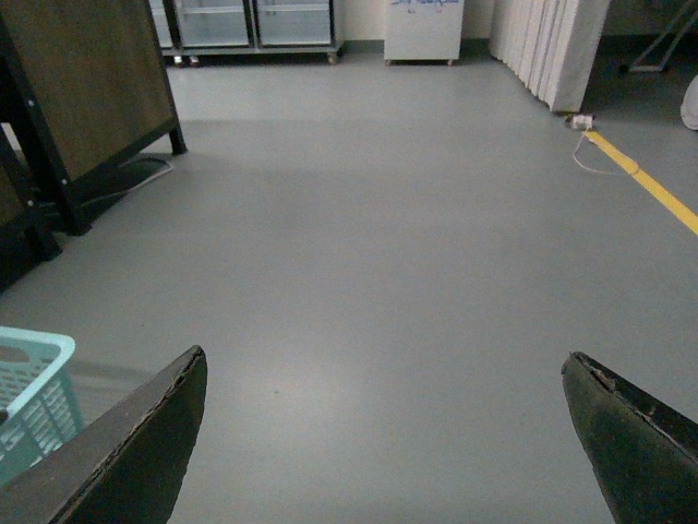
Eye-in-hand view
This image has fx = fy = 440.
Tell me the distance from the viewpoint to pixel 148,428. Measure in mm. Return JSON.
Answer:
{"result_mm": 74}
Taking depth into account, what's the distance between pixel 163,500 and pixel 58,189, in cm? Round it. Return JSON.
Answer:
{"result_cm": 132}
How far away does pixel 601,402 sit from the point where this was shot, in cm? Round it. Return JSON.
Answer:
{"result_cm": 9}
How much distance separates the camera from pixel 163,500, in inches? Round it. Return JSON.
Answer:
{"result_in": 3}
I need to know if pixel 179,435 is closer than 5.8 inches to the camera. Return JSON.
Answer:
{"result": true}
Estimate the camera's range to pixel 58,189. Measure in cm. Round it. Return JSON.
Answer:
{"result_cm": 115}
